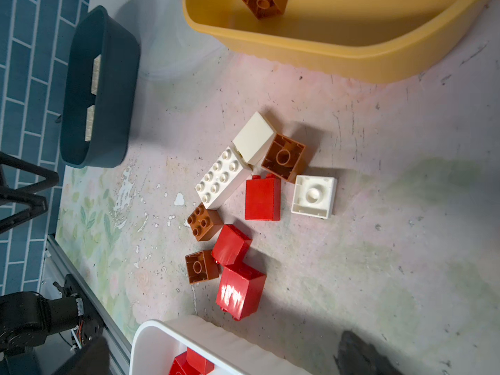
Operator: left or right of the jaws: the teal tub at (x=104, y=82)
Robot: Hmm, left.
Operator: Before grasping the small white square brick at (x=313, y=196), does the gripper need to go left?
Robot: nope
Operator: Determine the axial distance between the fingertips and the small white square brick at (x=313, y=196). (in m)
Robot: The small white square brick at (x=313, y=196): 0.126 m.
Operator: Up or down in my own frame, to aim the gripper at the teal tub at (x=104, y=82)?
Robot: Go up.
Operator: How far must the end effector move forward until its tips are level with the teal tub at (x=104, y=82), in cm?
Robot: 34.4 cm along the approach axis.
